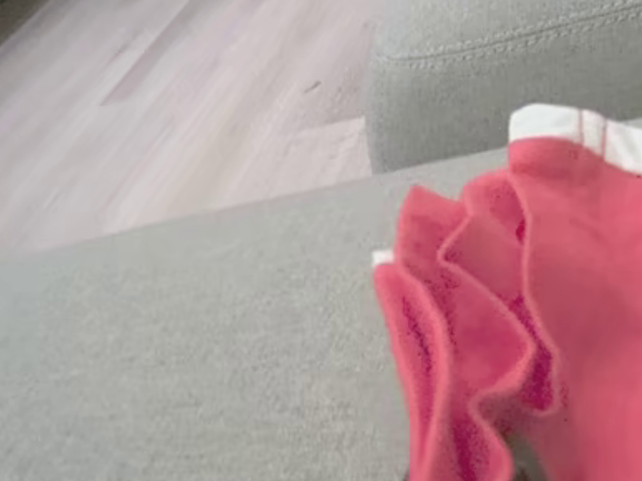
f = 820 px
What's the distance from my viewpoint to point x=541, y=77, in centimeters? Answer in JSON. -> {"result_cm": 48.8}
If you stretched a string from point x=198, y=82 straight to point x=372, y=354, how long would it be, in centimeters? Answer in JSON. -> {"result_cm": 154.3}
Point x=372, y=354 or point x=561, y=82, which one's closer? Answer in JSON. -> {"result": "point x=372, y=354"}
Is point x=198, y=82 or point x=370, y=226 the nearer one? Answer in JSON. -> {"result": "point x=370, y=226"}
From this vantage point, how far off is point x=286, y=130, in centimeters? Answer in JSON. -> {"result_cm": 138.2}
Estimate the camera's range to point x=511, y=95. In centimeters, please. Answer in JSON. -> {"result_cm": 49.8}
